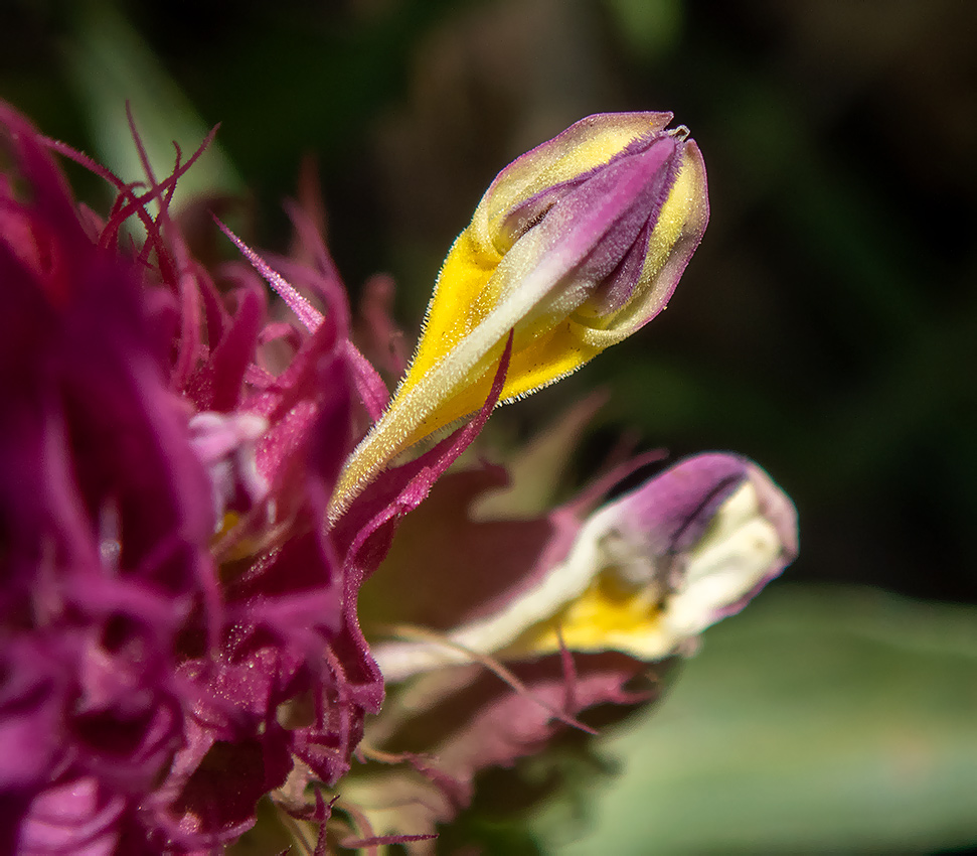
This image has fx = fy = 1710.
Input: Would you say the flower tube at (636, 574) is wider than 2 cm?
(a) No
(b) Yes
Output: (a) No
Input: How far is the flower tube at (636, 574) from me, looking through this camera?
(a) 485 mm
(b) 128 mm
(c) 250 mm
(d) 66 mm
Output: (d) 66 mm
